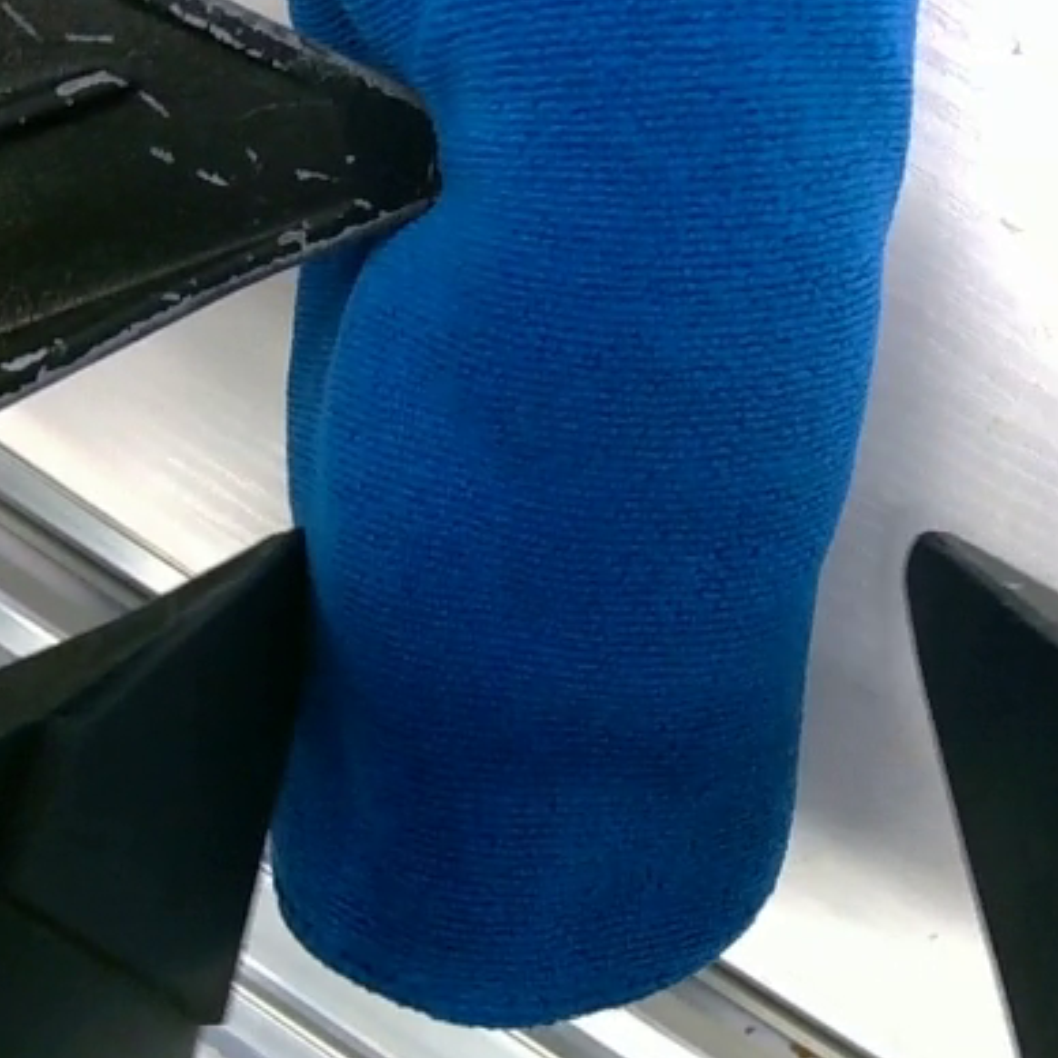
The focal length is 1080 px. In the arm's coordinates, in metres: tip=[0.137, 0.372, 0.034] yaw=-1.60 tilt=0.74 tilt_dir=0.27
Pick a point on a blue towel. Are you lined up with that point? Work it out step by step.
Blue towel: pixel (579, 399)
Where the gripper would land if lowered vertically: (611, 560)
Gap right in the picture ≈ 0.006 m, after correcting for the viewing angle (in raw pixels, the point is left of the landing spot)
Gap up in the picture ≈ 0.027 m
Picture right, in the arm's axes = (cos(yaw), sin(yaw)) = (cos(-1.60), sin(-1.60)) = (-0.029, -1.000)
Picture up, in the arm's axes = (-sin(yaw), cos(yaw)) = (1.000, -0.029)
Move = gap right × picture right + gap up × picture up = 0.006 × (-0.029, -1.000) + 0.027 × (1.000, -0.029) = (0.027, -0.007) m
Goal = tip + move = (0.137, 0.372) + (0.027, -0.007) = (0.164, 0.365) m
Length of the move = √(0.027² + (-0.007)²) = 0.028 m
Lined up (within 0.02 m)? 0.028 ≥ 0.02, so no
